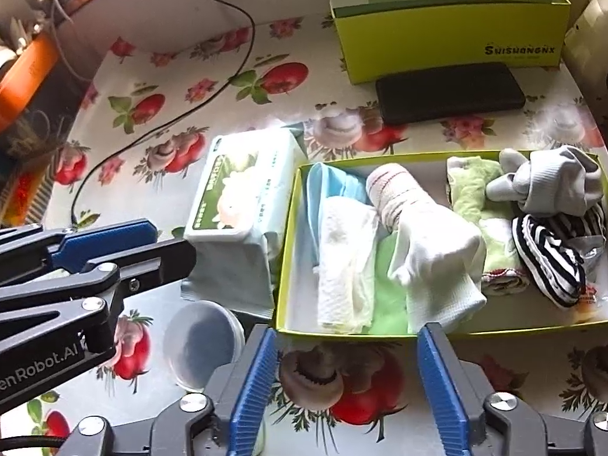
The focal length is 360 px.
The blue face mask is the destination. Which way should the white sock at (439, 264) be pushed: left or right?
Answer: Left.
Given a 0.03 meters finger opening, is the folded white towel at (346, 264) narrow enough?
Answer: No.
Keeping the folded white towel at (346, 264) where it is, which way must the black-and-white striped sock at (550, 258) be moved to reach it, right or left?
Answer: Left.
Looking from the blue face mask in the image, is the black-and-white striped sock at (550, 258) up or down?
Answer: Down.
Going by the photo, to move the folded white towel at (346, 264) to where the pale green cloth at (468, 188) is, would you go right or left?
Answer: Right.
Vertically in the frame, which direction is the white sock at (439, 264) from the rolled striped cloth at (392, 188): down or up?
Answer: Down.
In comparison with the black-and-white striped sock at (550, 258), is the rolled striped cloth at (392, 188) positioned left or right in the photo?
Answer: Left.
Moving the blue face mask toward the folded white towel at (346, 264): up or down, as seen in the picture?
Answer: Down.
